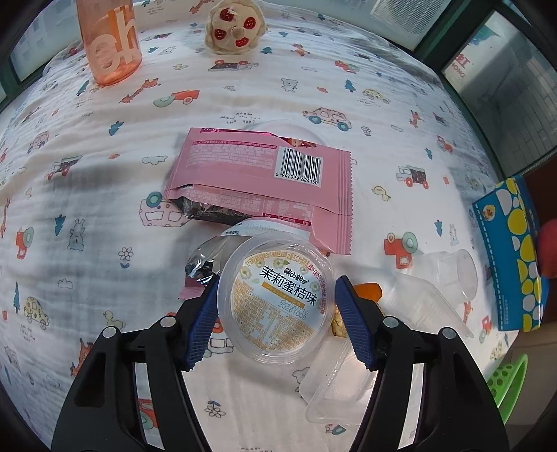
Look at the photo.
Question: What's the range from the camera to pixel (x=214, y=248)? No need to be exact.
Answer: Around 13 centimeters

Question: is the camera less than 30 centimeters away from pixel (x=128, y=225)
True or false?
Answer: True

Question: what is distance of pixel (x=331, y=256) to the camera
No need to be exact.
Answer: Around 15 centimeters

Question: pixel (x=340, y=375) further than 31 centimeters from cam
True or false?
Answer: False

